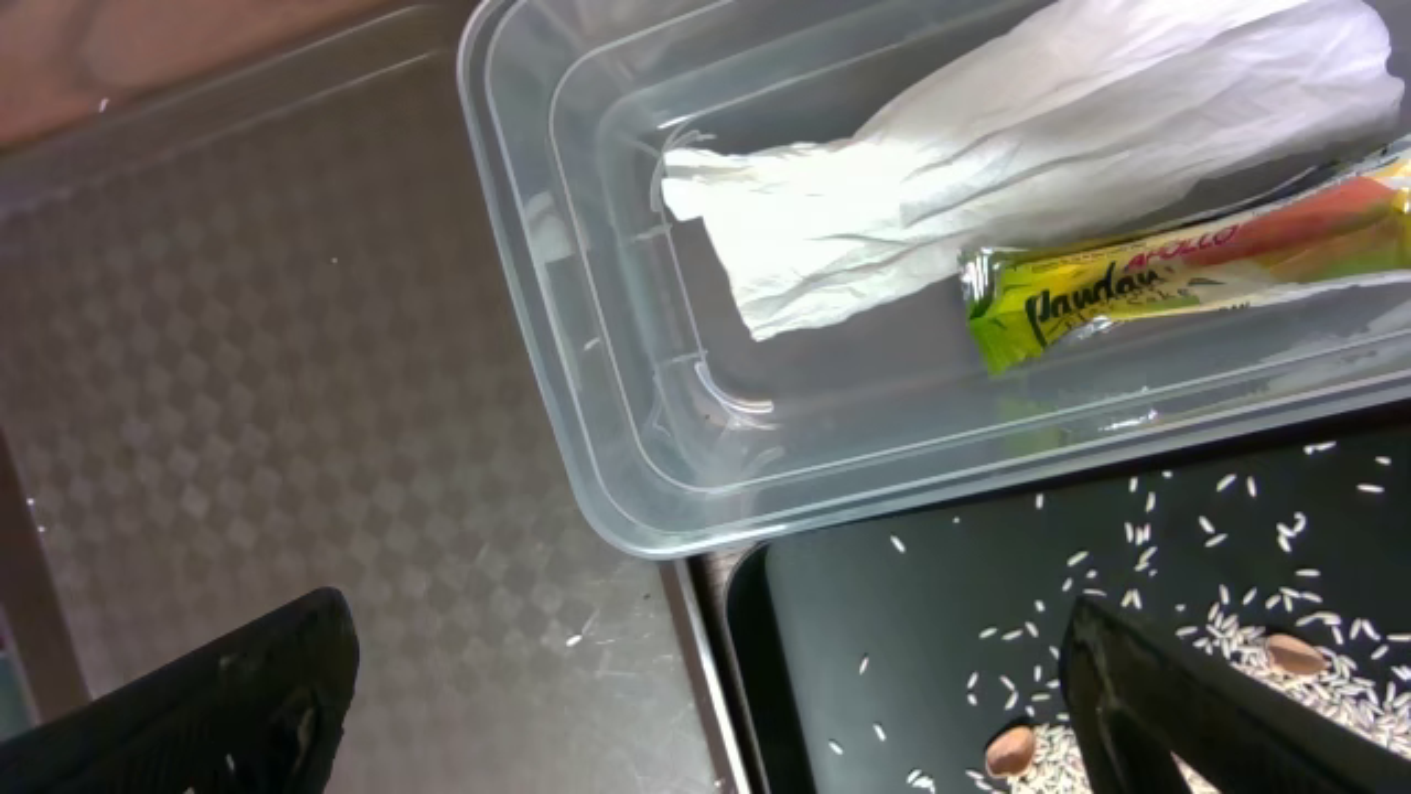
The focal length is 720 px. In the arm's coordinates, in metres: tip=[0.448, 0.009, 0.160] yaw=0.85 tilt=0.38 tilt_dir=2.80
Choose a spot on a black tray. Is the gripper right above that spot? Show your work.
Black tray: pixel (834, 598)
Spot straight below the gripper: (743, 530)
Error right in the image ≈ 0.024 m
Error up in the image ≈ -0.052 m
Image right, in the arm's axes = (cos(yaw), sin(yaw)) = (cos(0.85), sin(0.85)) = (0.660, 0.751)
Image up, in the arm's axes = (-sin(yaw), cos(yaw)) = (-0.751, 0.660)
Move = error right × image right + error up × image up = 0.024 × (0.660, 0.751) + (-0.052) × (-0.751, 0.660) = (0.055, -0.016) m
Target = tip + move = (0.448, 0.009) + (0.055, -0.016) = (0.503, -0.007) m
Distance to move = √(0.055² + (-0.016)²) = 0.057 m
Lined up (within 0.02 m)? 0.057 ≥ 0.02, so no
